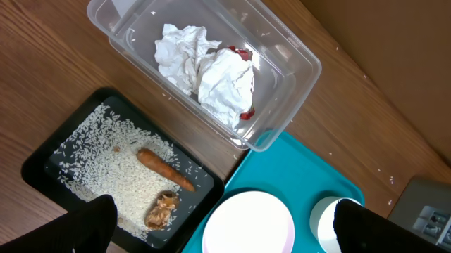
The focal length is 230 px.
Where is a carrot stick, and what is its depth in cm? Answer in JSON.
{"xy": [149, 159], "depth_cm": 38.4}
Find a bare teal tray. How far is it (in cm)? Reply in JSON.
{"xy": [284, 171], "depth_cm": 47.3}
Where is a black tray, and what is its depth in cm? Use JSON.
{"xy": [41, 168], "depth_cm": 36.3}
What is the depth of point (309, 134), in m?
0.49
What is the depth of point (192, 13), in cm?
42.2
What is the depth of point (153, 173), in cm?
40.5
